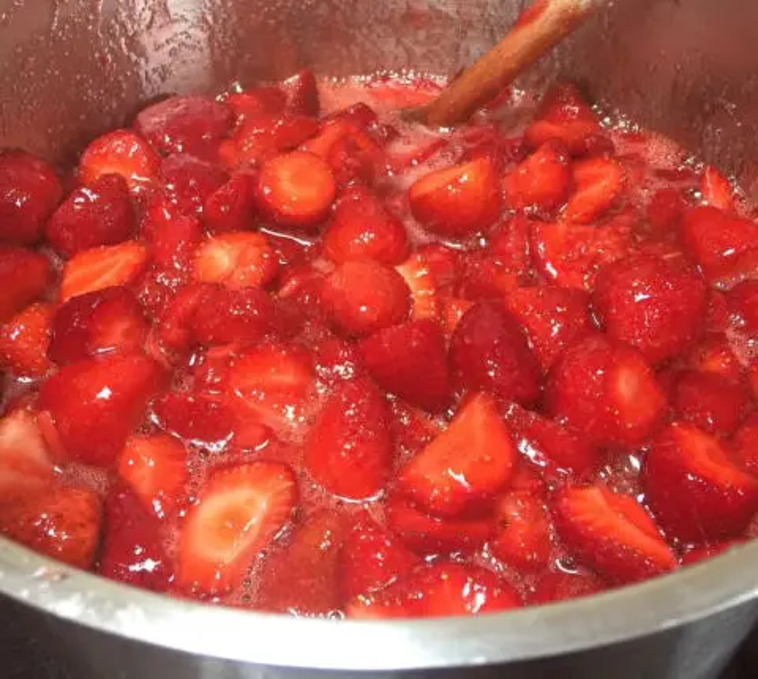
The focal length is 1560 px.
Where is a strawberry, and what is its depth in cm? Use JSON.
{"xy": [438, 594], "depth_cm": 34.8}
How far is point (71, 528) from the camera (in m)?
0.381
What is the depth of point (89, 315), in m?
0.439
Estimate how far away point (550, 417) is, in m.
0.422
